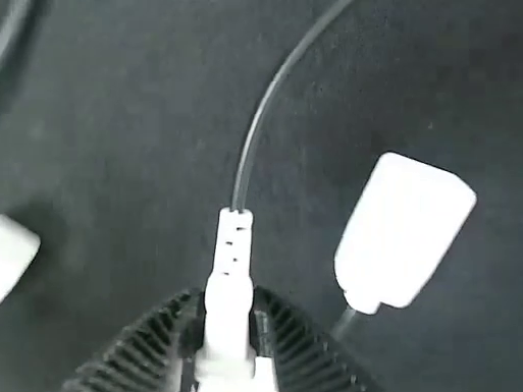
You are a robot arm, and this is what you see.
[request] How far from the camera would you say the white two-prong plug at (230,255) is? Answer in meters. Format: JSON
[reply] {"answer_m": 0.133}
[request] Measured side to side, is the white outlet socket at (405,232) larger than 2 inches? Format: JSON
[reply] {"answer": false}
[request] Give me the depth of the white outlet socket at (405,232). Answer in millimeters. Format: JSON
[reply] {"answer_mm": 157}
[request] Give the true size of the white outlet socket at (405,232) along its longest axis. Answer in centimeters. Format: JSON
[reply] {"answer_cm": 6.0}
